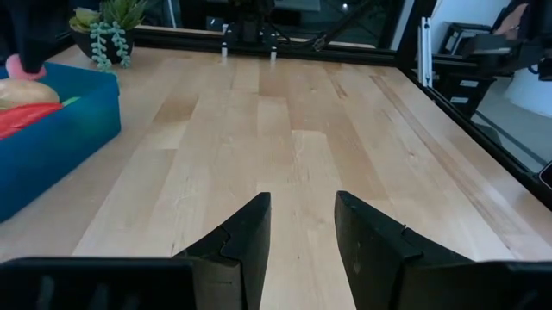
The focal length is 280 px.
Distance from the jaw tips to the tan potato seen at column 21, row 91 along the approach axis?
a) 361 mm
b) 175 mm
b) 175 mm
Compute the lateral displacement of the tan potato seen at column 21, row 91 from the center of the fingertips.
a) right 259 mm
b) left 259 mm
b) left 259 mm
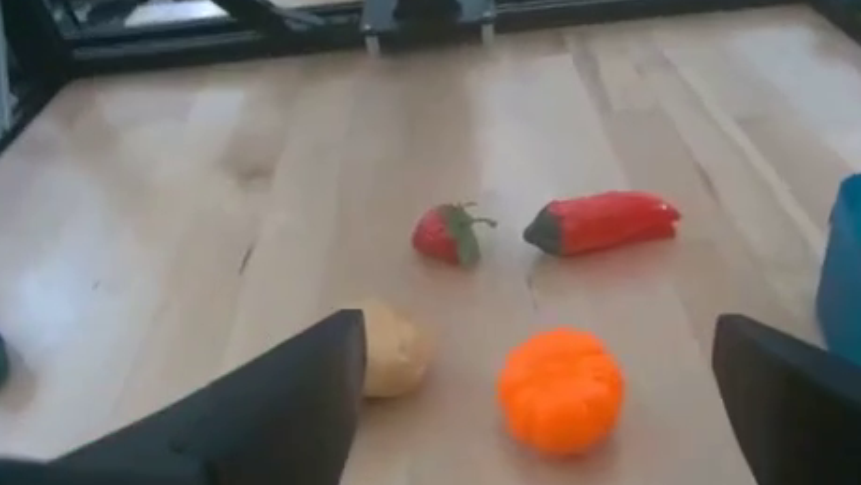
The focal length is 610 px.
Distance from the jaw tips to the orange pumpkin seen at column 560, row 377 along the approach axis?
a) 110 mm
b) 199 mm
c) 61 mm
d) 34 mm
a) 110 mm
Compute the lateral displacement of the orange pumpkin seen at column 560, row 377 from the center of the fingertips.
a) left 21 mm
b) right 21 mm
b) right 21 mm
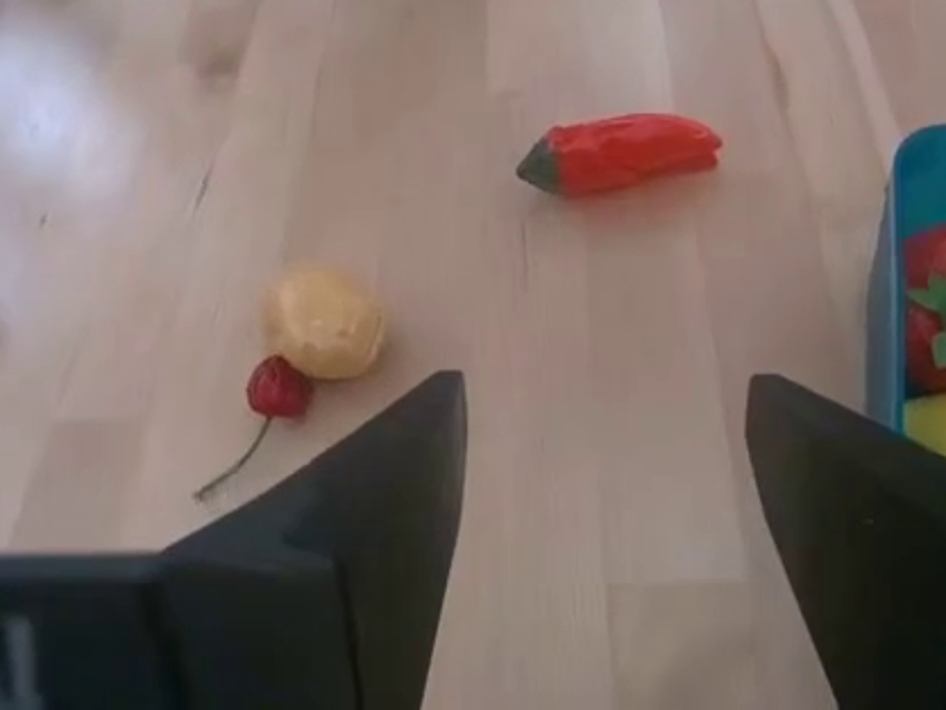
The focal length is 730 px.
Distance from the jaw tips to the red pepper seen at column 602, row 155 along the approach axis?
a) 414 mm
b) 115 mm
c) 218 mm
c) 218 mm
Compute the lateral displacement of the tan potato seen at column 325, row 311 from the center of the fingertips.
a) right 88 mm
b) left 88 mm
b) left 88 mm
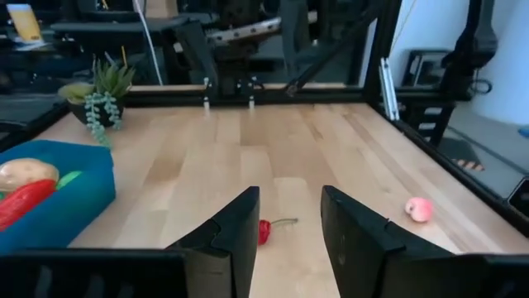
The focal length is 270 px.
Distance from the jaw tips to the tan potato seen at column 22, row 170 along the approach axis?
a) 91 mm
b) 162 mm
b) 162 mm
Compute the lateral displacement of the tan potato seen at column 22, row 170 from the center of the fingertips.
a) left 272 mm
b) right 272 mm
a) left 272 mm
